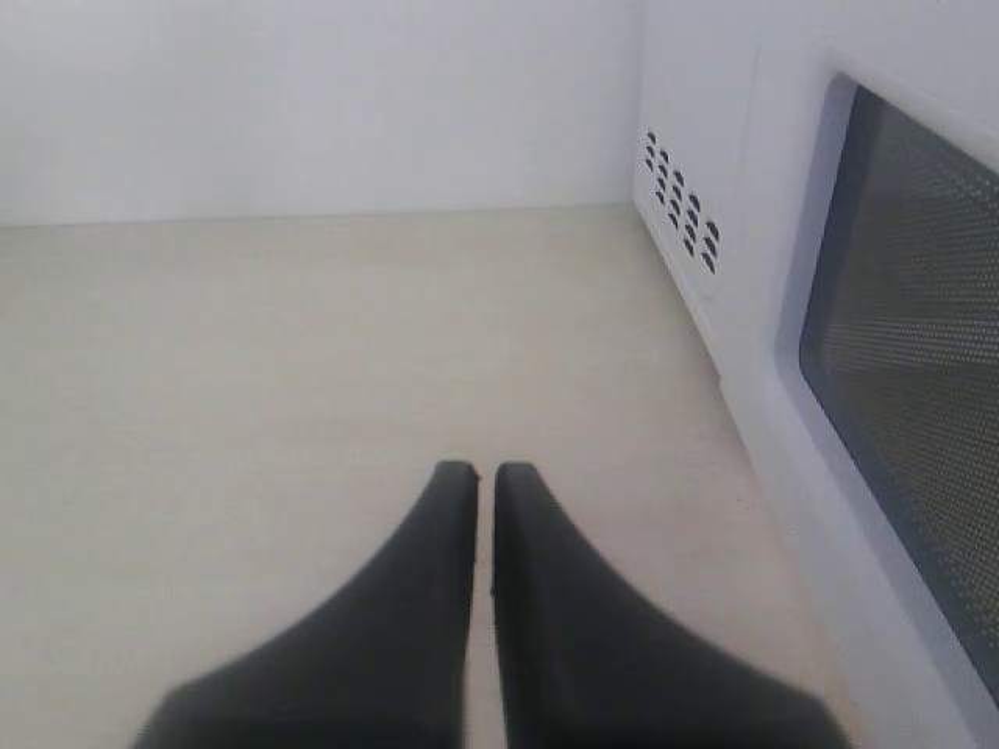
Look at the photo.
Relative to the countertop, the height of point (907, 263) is 15.3 cm.
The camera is 27.1 cm above the countertop.
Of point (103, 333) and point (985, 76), point (985, 76) is higher.
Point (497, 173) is 3.4 cm above the countertop.
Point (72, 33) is 15.7 cm above the countertop.
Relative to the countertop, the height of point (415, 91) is 10.4 cm.
